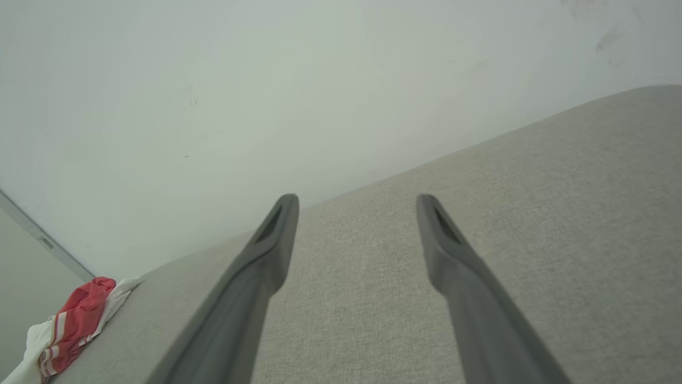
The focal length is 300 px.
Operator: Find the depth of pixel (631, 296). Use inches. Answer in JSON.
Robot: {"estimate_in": 7.0}
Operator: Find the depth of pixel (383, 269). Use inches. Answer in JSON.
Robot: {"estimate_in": 11.8}
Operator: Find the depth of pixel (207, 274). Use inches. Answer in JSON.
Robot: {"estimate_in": 19.2}
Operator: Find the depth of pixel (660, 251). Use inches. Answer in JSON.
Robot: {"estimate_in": 7.5}
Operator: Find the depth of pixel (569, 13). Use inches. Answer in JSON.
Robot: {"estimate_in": 18.0}
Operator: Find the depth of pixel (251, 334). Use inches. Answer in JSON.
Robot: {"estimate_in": 2.8}
